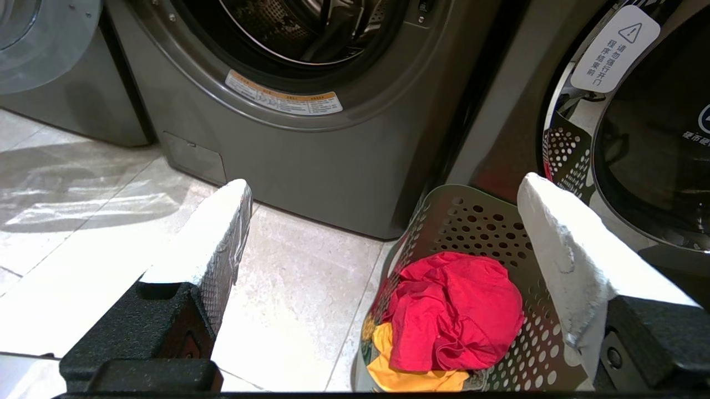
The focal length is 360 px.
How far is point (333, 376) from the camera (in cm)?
69.6
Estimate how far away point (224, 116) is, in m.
0.734
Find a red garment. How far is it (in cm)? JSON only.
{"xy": [455, 311], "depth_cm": 65.0}
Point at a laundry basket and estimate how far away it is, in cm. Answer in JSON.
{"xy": [467, 222], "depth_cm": 69.2}
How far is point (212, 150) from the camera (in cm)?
82.6
